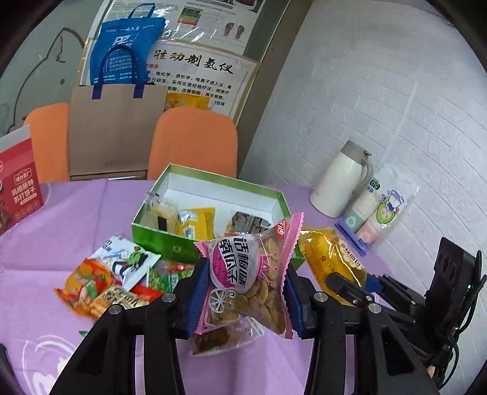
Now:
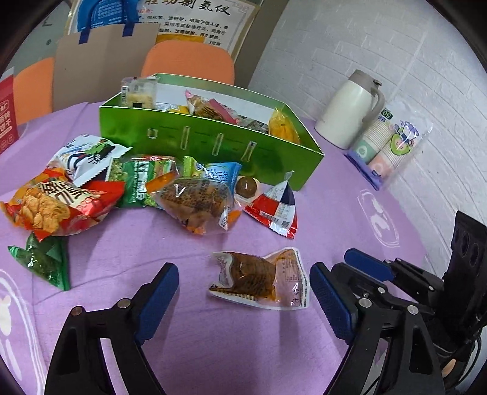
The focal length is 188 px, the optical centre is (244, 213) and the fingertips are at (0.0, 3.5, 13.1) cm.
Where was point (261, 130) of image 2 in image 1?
[261, 231]
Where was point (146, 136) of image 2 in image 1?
[172, 249]
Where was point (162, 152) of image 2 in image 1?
[184, 260]
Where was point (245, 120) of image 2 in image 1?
[247, 220]
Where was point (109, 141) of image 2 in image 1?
[142, 249]
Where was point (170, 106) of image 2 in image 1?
[189, 216]
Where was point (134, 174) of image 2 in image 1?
[169, 284]
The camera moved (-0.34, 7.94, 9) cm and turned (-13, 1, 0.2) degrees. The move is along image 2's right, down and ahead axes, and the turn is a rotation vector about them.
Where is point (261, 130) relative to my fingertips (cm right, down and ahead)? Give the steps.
Match in image 1: (261, 231)
Lens distortion: too large to triangulate
Depth by eye ≈ 28.1 cm
Right of the camera ≈ 2.8 cm
Down from the camera ≈ -13.5 cm
Offset = (right, down, depth) - fingertips = (2.8, -13.5, 28.1) - (0.0, 3.5, 13.1) = (2.8, -17.0, 15.0) cm
Would the fingertips close on that exact spot? no
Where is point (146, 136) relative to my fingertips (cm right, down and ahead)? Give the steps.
Match in image 1: (172, 249)
Lens distortion: too large to triangulate
Depth by eye ≈ 17.4 cm
Right of the camera ≈ -10.8 cm
Down from the camera ≈ -8.5 cm
Offset = (right, down, depth) - fingertips = (-10.8, -8.5, 17.4) - (0.0, 3.5, 13.1) = (-10.8, -12.0, 4.3) cm
Would the fingertips close on that exact spot? no
